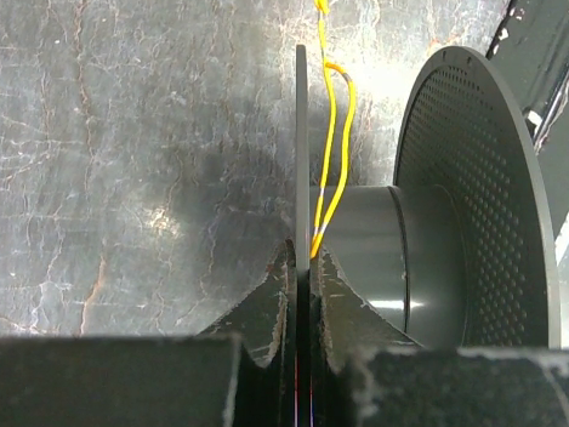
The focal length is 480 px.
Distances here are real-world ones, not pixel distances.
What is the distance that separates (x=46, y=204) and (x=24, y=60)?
0.09 metres

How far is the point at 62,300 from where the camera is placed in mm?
308

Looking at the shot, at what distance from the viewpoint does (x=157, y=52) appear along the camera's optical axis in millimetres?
288

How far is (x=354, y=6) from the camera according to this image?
11.85 inches

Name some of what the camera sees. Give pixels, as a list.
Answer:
- fine yellow wire [330, 144]

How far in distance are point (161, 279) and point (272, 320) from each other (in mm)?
241

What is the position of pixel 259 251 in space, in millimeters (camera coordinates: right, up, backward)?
(-17, -25, -323)

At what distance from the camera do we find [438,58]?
0.19 meters

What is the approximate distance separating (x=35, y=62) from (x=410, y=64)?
0.23m

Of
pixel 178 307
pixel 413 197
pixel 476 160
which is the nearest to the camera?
pixel 476 160

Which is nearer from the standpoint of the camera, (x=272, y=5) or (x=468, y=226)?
(x=468, y=226)

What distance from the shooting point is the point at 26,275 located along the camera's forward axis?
0.988 feet

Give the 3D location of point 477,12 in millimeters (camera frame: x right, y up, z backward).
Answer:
(134, 139, -315)

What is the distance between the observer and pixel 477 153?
15.6 cm

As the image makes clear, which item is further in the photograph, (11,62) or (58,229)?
(58,229)

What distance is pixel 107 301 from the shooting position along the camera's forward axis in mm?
312

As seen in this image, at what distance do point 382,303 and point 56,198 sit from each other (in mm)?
220

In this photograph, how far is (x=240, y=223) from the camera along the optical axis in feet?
1.04
